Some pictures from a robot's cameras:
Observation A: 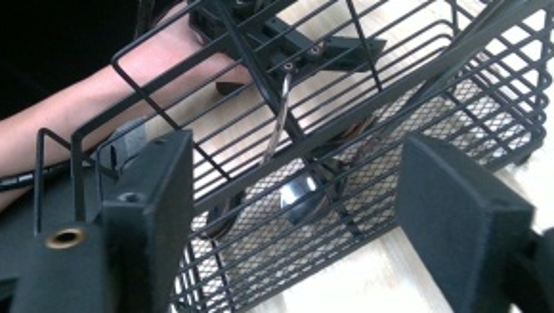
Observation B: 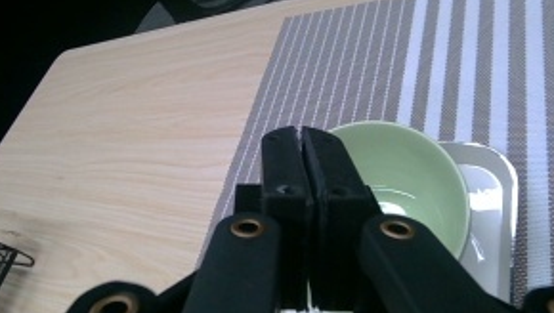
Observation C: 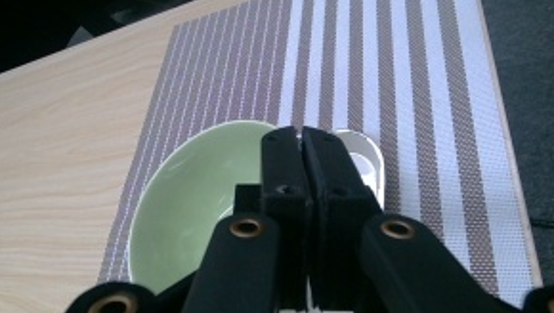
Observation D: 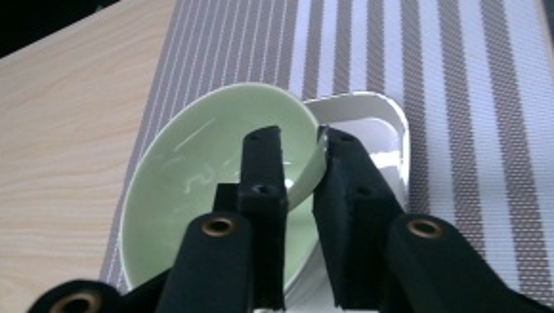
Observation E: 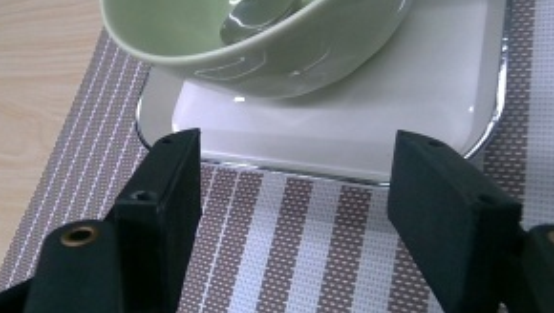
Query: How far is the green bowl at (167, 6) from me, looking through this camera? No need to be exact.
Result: 0.17 metres
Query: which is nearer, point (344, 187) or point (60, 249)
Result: point (60, 249)
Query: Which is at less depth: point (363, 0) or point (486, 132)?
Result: point (363, 0)
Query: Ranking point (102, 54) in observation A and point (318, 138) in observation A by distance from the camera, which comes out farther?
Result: point (102, 54) in observation A
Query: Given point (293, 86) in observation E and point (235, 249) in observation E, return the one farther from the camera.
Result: point (235, 249) in observation E
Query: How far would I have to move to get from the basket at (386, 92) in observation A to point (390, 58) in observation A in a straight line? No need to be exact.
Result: 0.19 metres
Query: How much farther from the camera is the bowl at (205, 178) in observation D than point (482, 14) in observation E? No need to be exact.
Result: 0.10 metres
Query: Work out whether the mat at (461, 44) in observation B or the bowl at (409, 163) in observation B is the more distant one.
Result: the mat
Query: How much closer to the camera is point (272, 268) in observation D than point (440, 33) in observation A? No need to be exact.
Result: 0.22 metres
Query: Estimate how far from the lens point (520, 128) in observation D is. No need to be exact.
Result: 0.21 metres
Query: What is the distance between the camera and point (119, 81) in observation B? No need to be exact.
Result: 0.60 metres
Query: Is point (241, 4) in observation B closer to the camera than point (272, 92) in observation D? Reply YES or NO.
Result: NO
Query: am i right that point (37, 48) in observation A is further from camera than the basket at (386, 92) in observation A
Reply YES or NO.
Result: YES
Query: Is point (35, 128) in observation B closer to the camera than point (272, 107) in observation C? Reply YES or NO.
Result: NO
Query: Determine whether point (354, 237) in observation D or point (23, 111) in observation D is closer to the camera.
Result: point (354, 237) in observation D
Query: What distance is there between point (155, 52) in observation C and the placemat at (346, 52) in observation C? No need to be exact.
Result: 0.23 metres
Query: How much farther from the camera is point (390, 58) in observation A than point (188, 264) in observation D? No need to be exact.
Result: 0.25 metres
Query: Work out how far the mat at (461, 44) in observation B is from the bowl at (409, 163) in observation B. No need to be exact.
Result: 0.15 metres
